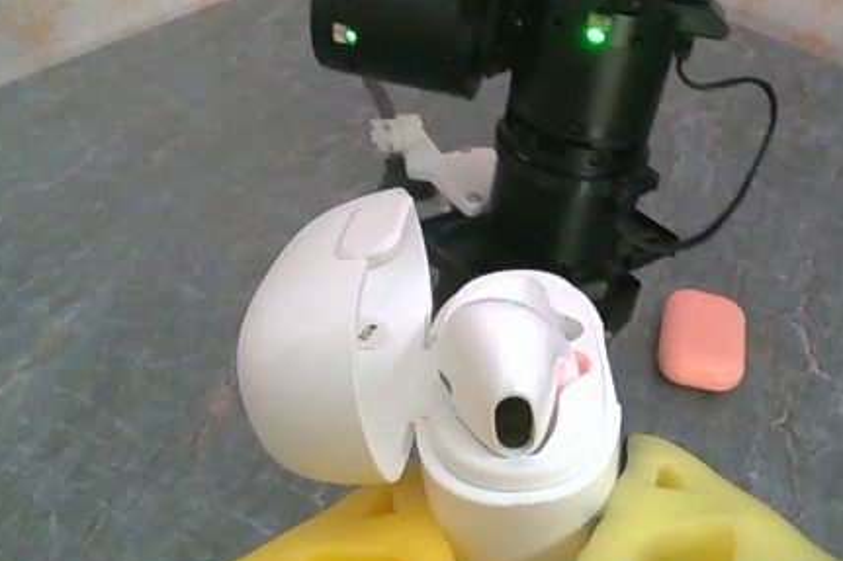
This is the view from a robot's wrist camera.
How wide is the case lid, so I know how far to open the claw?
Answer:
18 mm
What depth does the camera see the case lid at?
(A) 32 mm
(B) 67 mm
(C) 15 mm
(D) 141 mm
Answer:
(B) 67 mm
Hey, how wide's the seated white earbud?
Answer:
13 mm
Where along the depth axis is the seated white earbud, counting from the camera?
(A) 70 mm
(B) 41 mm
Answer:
(A) 70 mm
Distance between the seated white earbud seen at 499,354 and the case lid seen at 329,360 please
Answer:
15 mm
